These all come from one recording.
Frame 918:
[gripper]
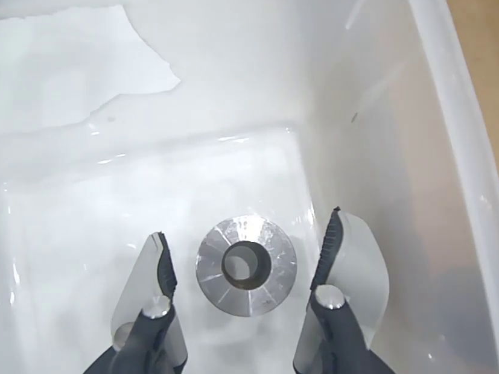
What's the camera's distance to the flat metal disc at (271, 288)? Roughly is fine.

107 mm

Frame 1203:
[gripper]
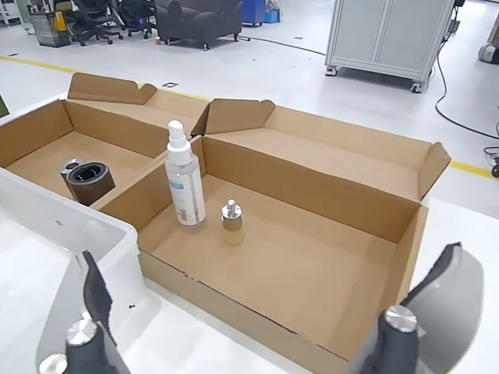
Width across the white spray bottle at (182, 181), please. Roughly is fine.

38 mm

